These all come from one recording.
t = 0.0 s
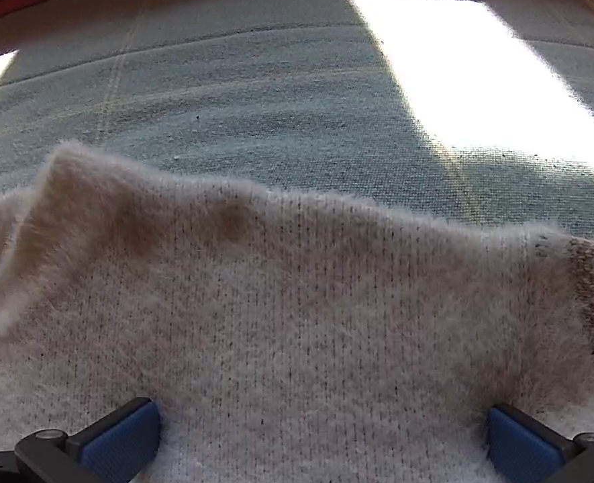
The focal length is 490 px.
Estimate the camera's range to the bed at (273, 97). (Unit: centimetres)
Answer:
24.6
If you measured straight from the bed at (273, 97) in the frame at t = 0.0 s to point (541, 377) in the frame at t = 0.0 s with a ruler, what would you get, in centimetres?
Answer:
18.1
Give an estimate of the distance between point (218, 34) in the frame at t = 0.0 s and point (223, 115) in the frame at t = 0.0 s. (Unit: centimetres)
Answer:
9.3
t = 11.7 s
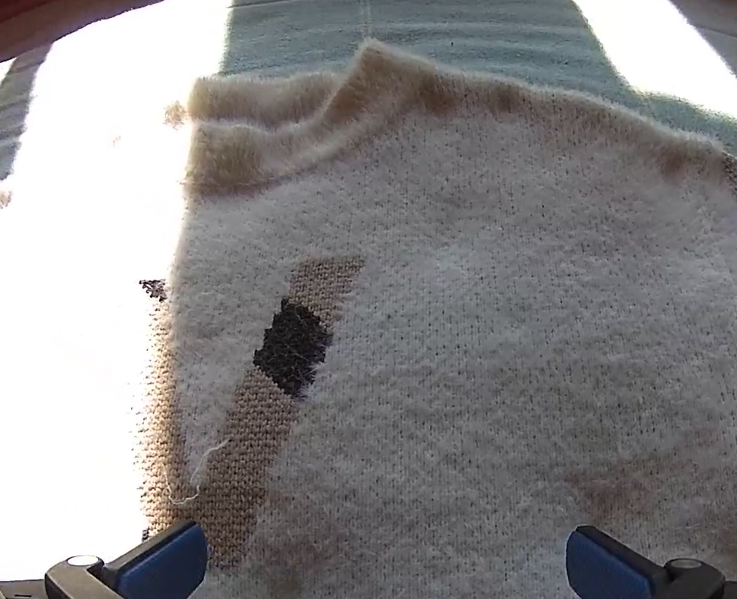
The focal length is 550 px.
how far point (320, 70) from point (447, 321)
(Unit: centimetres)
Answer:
19.6
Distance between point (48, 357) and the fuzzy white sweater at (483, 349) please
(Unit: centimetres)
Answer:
18.6
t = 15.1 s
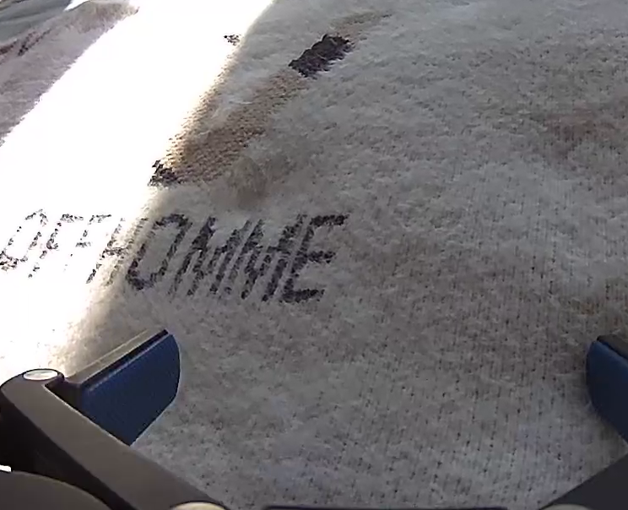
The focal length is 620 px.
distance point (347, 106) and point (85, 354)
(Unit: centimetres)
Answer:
13.4
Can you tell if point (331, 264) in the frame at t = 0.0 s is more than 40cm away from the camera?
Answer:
nope
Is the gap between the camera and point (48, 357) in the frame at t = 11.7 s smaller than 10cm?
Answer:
nope
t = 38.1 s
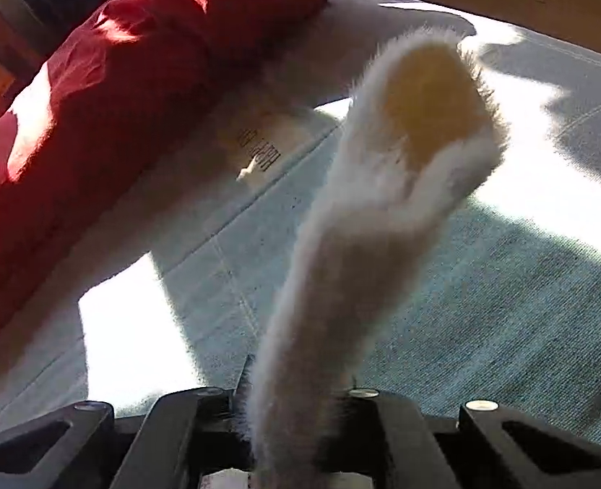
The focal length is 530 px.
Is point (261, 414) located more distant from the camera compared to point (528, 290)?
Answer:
nope
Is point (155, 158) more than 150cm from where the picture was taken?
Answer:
nope
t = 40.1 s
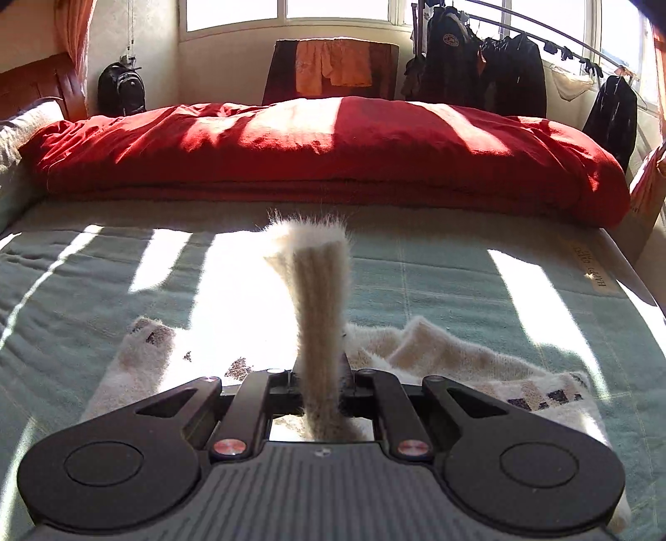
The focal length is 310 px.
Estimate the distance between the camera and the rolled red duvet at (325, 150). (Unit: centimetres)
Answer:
52.3
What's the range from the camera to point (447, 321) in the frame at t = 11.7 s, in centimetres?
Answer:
20.8
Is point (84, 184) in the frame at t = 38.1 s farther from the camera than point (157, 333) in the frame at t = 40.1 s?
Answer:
yep
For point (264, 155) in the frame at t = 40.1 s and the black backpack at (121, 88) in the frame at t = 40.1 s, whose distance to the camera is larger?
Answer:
black backpack at (121, 88) in the frame at t = 40.1 s
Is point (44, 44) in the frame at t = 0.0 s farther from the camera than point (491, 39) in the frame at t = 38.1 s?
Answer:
nope
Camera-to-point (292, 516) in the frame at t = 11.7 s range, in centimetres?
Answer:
17.5
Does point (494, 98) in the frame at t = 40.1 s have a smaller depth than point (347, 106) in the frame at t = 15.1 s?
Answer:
nope
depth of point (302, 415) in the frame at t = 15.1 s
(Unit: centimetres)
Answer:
15.8
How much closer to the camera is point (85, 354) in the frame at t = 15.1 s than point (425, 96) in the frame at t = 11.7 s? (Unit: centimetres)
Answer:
7.5
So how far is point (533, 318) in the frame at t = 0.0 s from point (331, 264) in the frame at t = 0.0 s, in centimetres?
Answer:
6.7
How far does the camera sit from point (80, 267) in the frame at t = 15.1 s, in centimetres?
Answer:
22.8
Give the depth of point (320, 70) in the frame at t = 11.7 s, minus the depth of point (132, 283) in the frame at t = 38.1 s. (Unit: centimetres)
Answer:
-18.9
